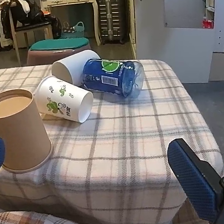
the plain white cup located at (x=75, y=65) camera distance - 39.3cm
depth at the blue bottle located at (x=113, y=78) - 35.9cm
nearer to lens (the surface at (x=111, y=184) / the white printed cup located at (x=65, y=103)) - the surface at (x=111, y=184)
far object the surface at (x=6, y=8) vs the surface at (x=51, y=82) - the surface at (x=6, y=8)
nearer of the surface at (x=117, y=150) and the surface at (x=31, y=145) - the surface at (x=31, y=145)
